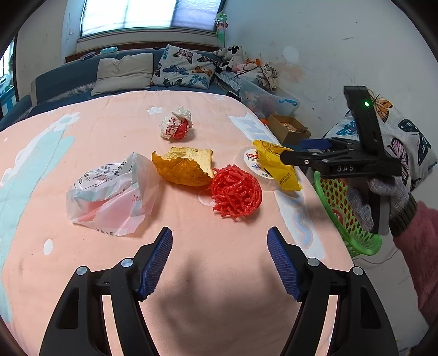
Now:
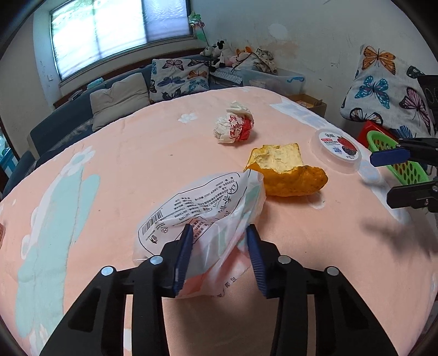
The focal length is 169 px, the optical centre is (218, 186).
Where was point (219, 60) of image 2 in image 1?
[228, 64]
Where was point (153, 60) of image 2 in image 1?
[167, 46]
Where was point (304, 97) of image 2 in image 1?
[293, 121]
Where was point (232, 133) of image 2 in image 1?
[167, 130]
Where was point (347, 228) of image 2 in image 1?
[223, 228]
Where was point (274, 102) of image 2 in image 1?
[237, 115]
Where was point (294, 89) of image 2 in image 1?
[285, 110]
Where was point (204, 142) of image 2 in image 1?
[151, 133]
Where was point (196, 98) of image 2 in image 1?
[171, 95]
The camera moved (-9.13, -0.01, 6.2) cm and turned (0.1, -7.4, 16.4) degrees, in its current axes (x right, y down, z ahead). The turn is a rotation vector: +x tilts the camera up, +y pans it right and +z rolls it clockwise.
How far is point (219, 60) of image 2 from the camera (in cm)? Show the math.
Same point in image 1: (228, 64)
Lens distortion: too large to triangulate
Depth by eye ≈ 136.2 cm
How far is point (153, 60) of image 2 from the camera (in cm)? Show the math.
Same point in image 1: (167, 46)
Lens distortion: too large to triangulate
Depth by eye ≈ 124.2 cm
